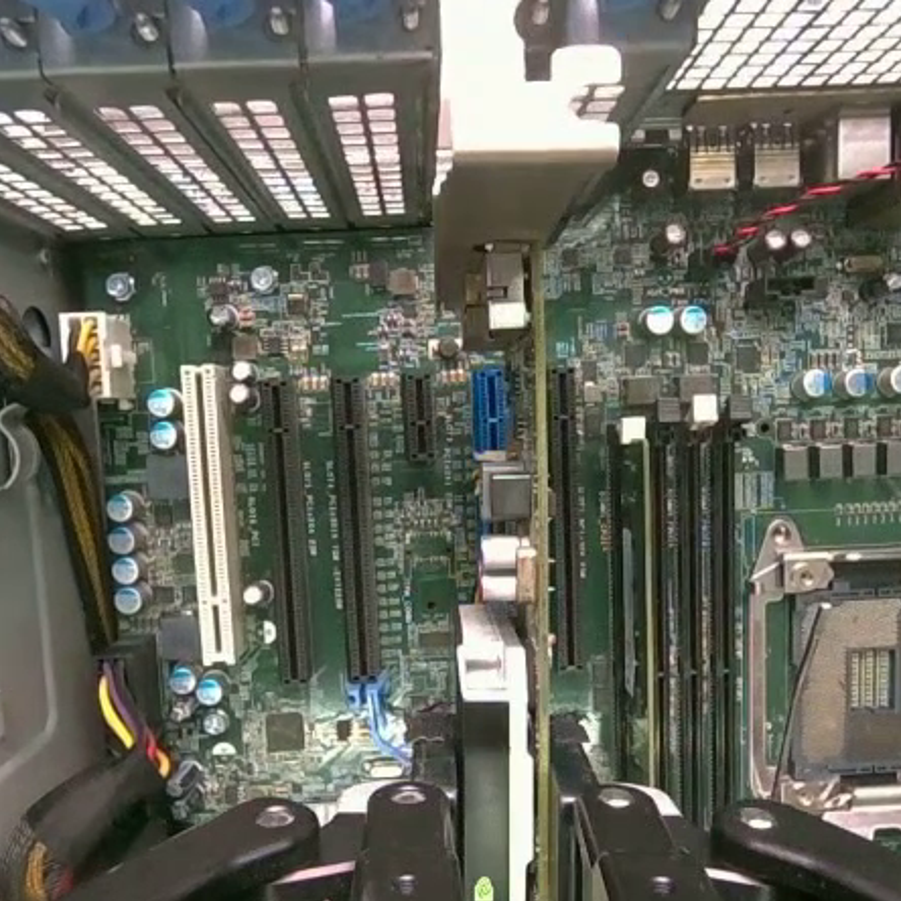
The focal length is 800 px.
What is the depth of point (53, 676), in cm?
21.5
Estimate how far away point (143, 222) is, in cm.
21.3
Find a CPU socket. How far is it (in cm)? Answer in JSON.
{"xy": [885, 628], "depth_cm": 24.4}
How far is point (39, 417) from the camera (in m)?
0.201
